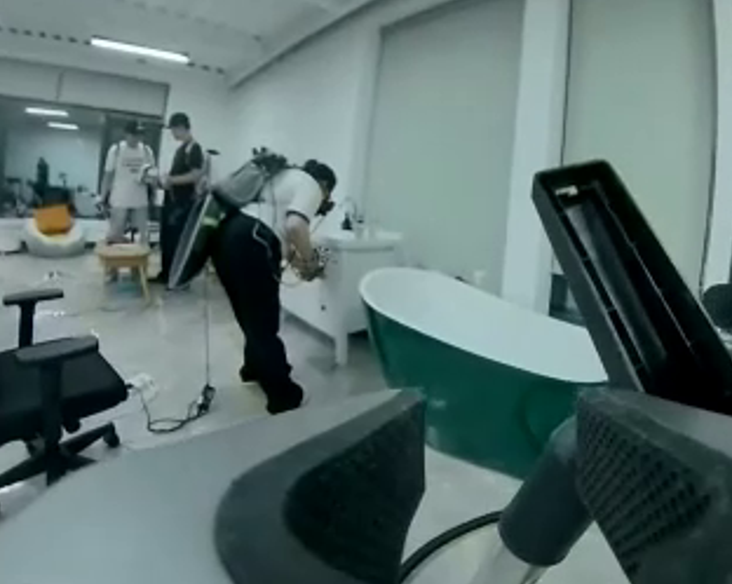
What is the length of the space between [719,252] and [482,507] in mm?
1362

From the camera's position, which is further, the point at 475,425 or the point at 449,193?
the point at 449,193

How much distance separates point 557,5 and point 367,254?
1852 millimetres

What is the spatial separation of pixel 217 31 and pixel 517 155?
3.983m

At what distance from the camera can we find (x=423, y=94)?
228.7cm

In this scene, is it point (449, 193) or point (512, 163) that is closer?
point (512, 163)

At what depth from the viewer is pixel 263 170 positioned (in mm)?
1648

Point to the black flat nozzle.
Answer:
(634, 292)

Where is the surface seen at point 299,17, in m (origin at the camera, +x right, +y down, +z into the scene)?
(-0.907, -2.764, 3.186)

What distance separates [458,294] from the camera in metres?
1.851

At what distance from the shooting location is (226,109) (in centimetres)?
514.2

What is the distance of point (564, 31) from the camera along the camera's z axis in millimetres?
1349

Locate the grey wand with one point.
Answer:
(545, 498)

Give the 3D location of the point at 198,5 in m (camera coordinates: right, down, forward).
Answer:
(-1.987, -2.753, 3.054)

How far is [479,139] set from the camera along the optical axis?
194.9 cm

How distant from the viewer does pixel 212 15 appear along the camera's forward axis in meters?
3.250

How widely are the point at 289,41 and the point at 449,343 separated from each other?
3714 mm

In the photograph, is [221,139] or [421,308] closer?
[421,308]

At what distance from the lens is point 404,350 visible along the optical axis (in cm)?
142.1
